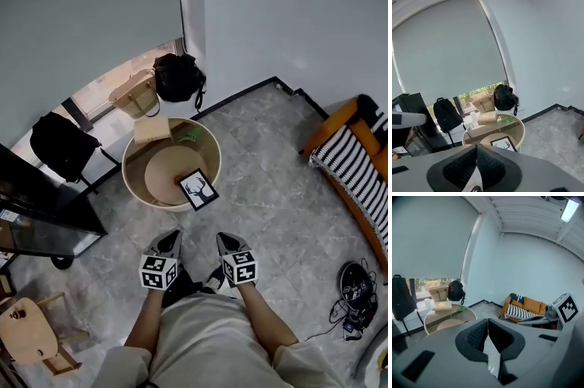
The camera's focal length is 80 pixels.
Q1. What's the camera depth reading for point (417, 66)?
A1. 981 millimetres

Q2. Between the table at (516, 125) and point (465, 65), which is at greater depth?
A2. point (465, 65)

Q3. How much is the distance from point (465, 65) to the table at (516, 125)?
A3. 1094 millimetres

